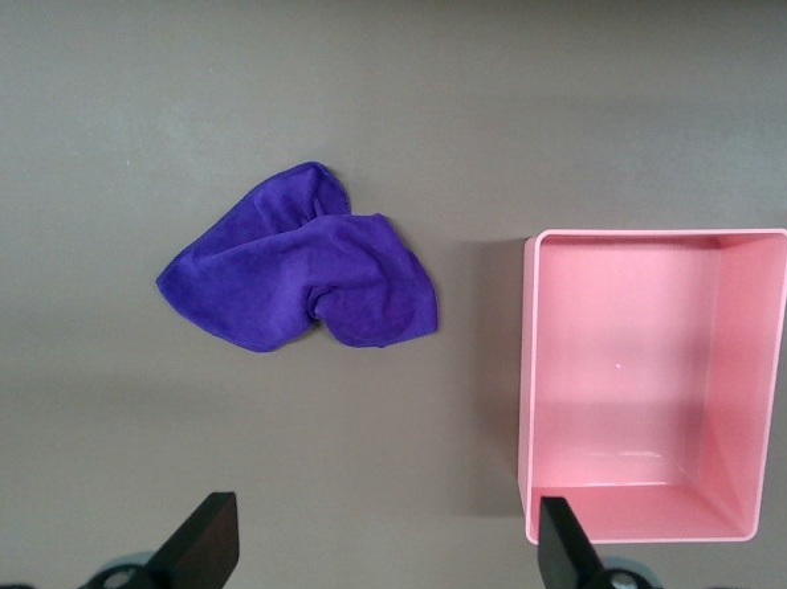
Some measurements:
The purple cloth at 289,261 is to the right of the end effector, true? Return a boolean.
false
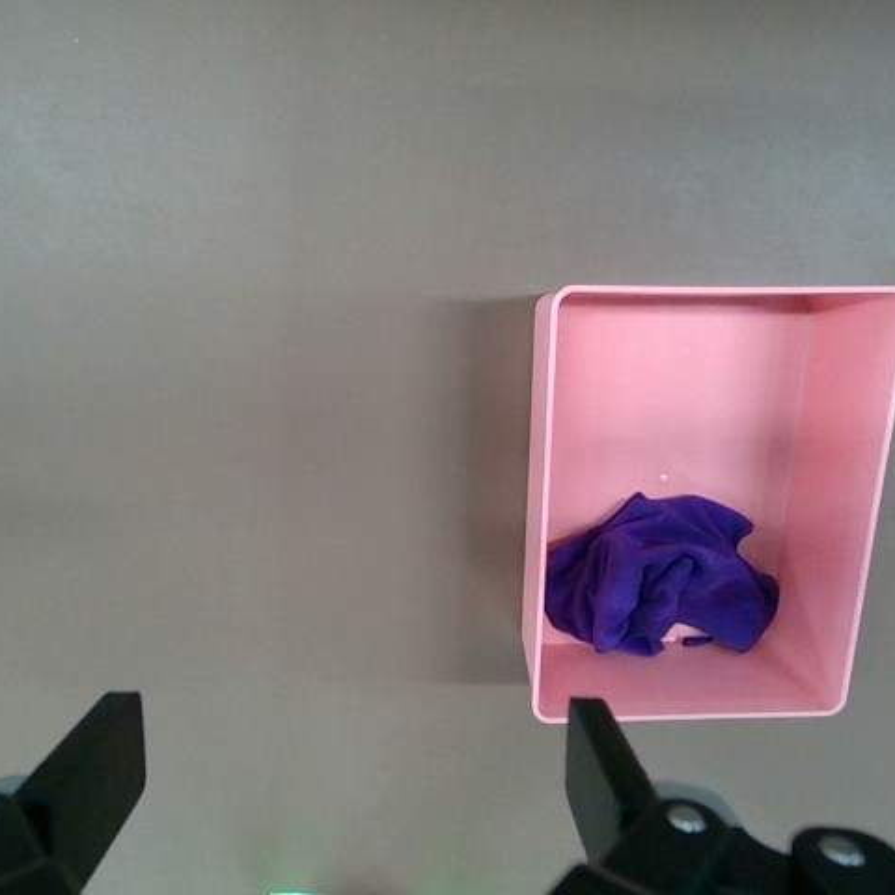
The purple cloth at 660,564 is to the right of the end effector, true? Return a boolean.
true
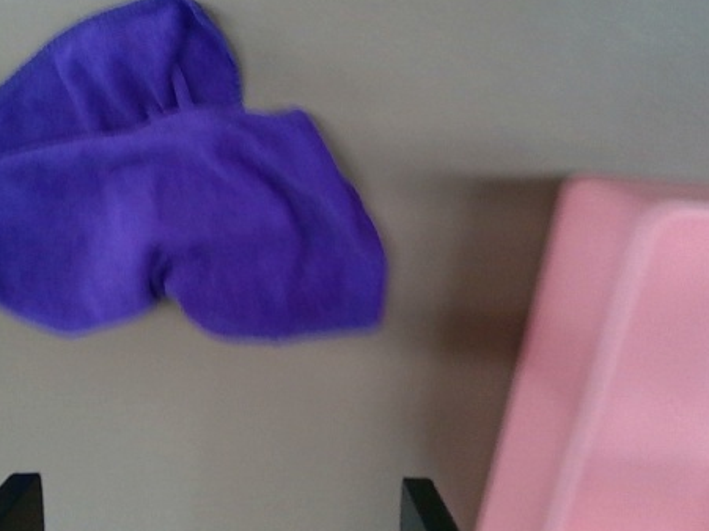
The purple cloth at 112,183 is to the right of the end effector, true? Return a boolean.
false
